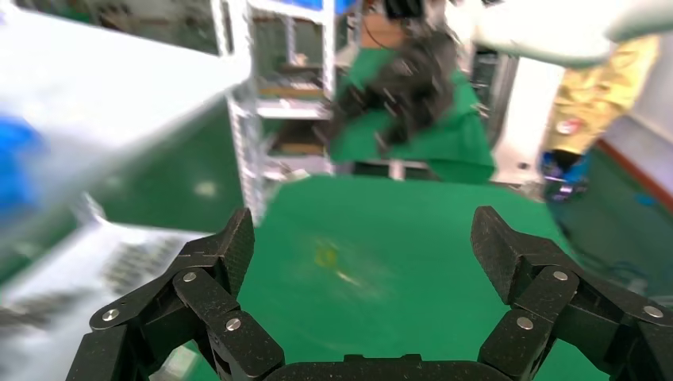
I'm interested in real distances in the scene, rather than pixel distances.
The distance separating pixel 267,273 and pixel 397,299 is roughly 21.8 cm.
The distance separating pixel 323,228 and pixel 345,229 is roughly 4.3 cm.
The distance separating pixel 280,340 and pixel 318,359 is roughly 6.2 cm.
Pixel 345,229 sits 67.4 cm from the camera.
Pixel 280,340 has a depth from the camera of 47.9 cm.
